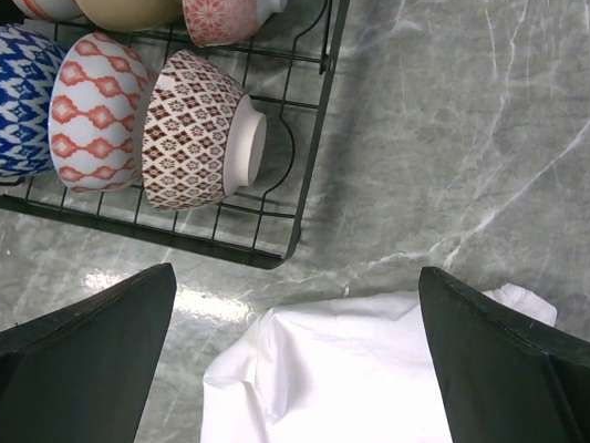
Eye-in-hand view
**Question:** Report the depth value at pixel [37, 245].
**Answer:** 42.4 centimeters

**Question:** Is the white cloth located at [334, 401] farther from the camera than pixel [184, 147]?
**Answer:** yep

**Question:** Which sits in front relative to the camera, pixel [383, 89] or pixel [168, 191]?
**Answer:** pixel [168, 191]

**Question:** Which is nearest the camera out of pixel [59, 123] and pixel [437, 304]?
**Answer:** pixel [437, 304]

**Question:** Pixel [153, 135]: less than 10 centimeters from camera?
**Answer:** nope

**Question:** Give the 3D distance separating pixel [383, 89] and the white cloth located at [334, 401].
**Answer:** 26.7 centimeters

